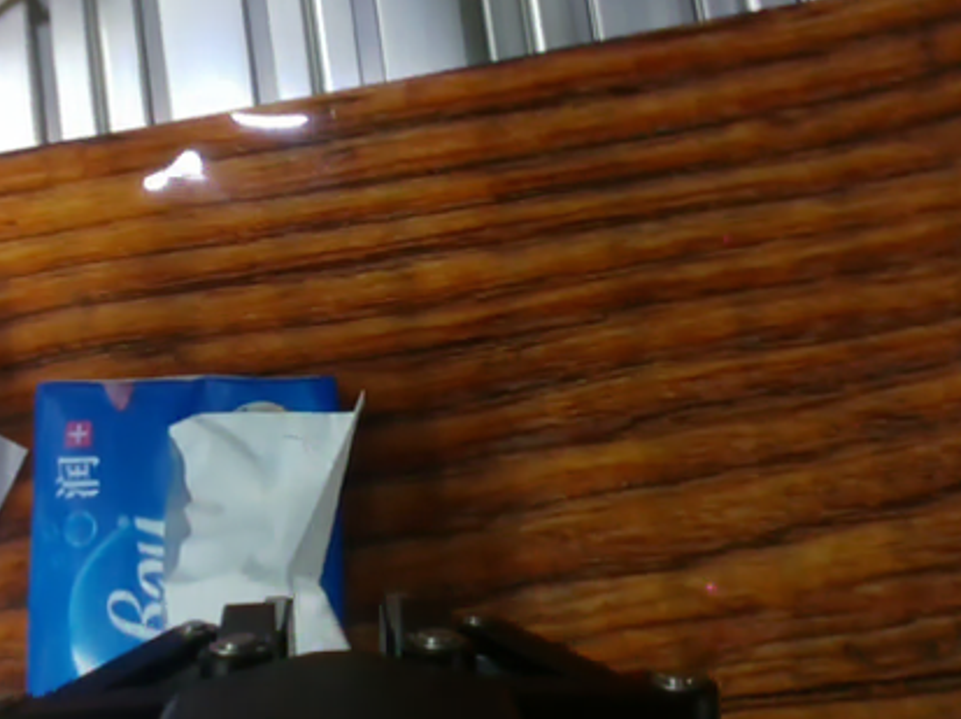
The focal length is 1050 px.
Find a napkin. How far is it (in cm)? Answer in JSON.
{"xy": [252, 510], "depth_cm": 30.3}
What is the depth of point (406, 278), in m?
0.373
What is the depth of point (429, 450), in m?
0.365
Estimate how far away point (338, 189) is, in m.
0.377
